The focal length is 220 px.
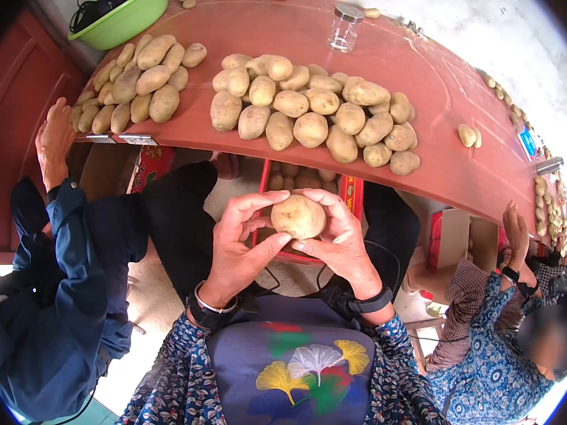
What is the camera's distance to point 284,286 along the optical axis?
0.765m

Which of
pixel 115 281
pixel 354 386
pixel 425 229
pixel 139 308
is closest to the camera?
pixel 354 386

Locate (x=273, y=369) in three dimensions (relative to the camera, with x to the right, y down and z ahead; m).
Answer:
(-0.010, 0.170, 0.191)

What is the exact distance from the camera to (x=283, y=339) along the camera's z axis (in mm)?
233

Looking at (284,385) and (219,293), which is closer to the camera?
(284,385)

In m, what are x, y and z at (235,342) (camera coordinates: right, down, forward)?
(-0.058, 0.158, 0.226)

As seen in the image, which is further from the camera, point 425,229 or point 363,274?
point 425,229

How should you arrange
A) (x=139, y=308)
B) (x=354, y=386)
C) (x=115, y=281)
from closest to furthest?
(x=354, y=386)
(x=115, y=281)
(x=139, y=308)

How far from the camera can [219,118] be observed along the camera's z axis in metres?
0.369

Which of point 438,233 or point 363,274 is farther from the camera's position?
point 438,233

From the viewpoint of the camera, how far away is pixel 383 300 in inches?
10.47

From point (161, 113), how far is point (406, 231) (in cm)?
61.1

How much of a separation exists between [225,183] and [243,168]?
3.40 inches

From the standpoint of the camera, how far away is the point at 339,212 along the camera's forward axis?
0.822 ft

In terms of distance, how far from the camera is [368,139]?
357mm

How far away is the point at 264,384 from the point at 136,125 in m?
0.557

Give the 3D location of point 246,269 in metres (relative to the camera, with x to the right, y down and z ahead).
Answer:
(-0.039, 0.061, 0.225)

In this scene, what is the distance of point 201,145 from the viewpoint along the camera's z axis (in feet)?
1.361

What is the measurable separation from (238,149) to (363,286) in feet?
1.090

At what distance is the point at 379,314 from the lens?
0.273m

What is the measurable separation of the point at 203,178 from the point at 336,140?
386 mm

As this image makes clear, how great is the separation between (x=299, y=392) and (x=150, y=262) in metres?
0.831

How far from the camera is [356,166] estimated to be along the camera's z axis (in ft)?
1.352
